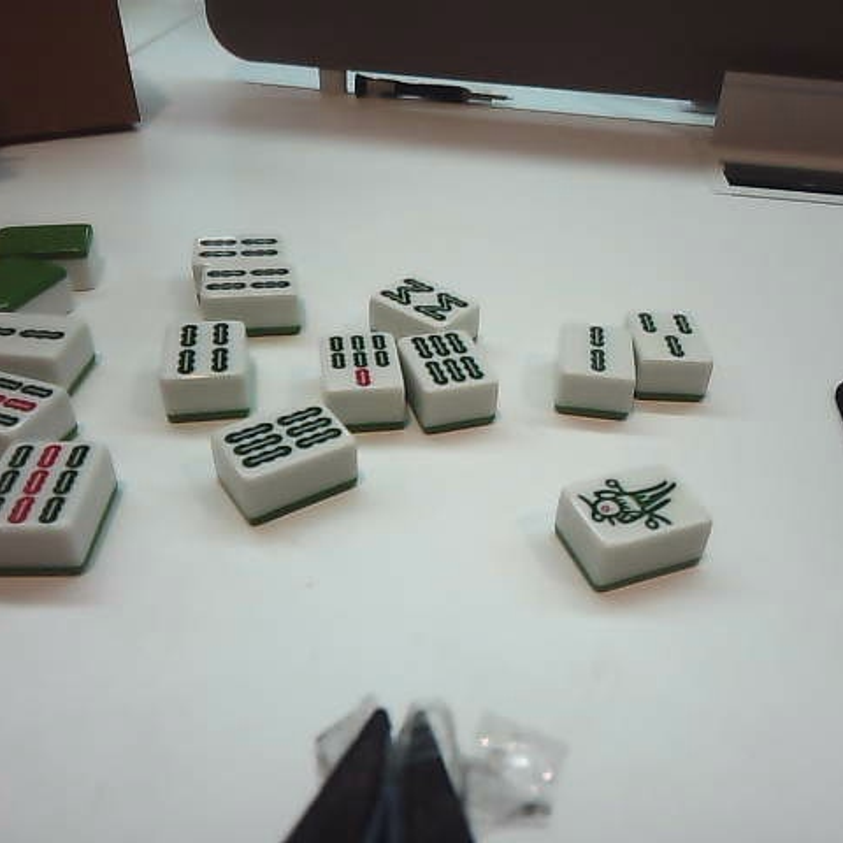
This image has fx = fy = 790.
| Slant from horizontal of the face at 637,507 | 1 degree |
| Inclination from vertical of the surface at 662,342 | 89 degrees |
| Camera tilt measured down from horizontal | 38 degrees |
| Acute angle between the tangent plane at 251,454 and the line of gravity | 89 degrees |
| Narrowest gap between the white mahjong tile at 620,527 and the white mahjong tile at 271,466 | 75 mm |
